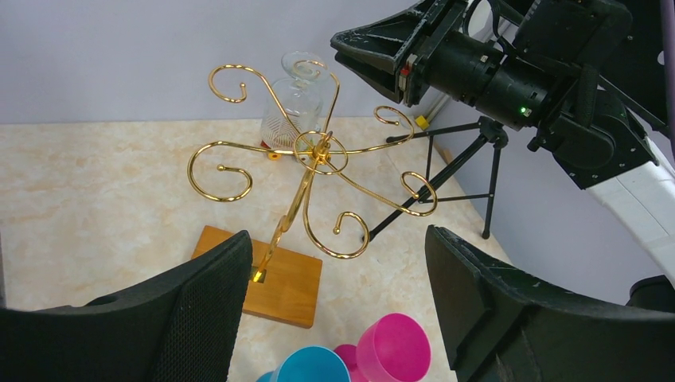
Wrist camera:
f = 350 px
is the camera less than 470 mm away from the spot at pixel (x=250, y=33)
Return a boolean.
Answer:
false
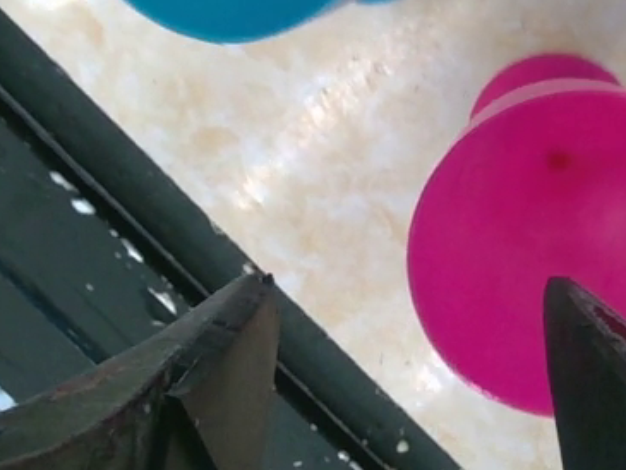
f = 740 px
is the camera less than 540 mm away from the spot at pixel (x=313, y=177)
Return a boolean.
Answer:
true
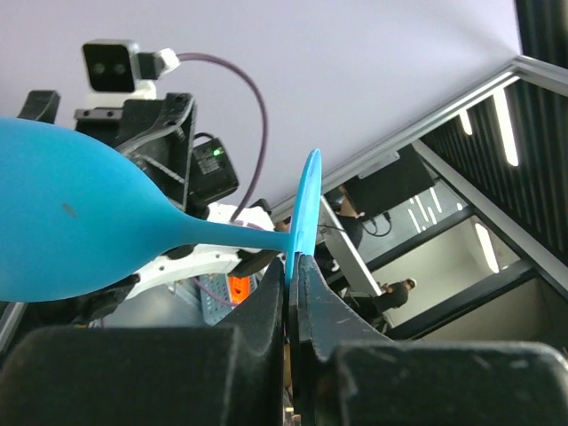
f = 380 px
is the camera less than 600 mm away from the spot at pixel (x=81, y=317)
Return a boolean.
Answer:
true
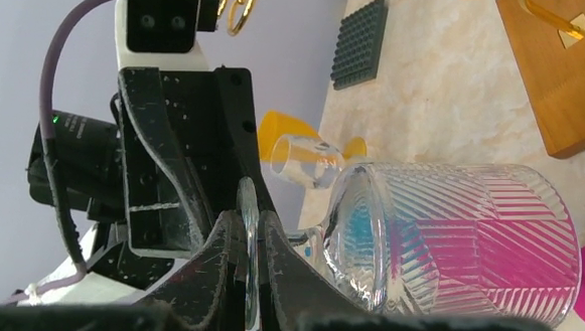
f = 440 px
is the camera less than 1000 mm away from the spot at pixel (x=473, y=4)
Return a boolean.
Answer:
true
